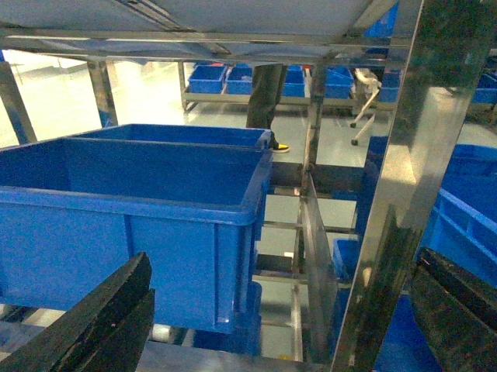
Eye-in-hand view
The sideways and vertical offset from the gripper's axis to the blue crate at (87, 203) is 0.18 m left and 0.10 m down.
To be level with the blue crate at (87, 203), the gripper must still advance 0.20 m.
